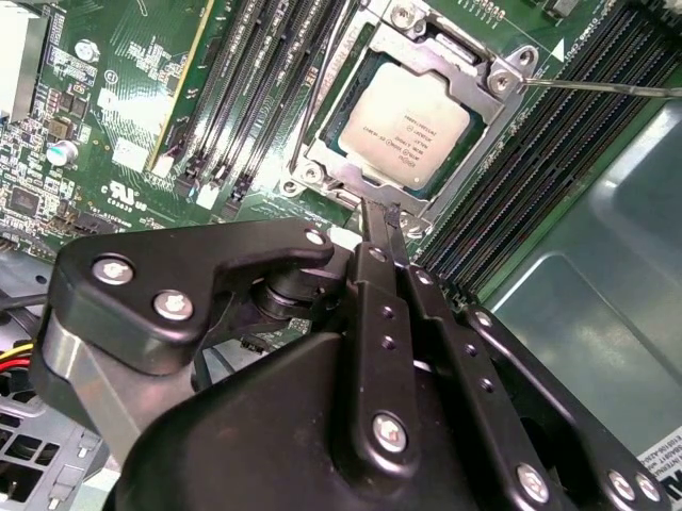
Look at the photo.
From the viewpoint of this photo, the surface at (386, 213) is 15.7 centimeters away.
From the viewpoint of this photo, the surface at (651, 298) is 14.6 centimeters away.
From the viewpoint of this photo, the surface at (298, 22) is 15.6 centimeters away.
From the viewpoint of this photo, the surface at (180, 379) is 7.0 centimeters away.
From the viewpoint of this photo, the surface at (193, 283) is 7.7 centimeters away.
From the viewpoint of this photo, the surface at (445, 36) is 15.7 centimeters away.
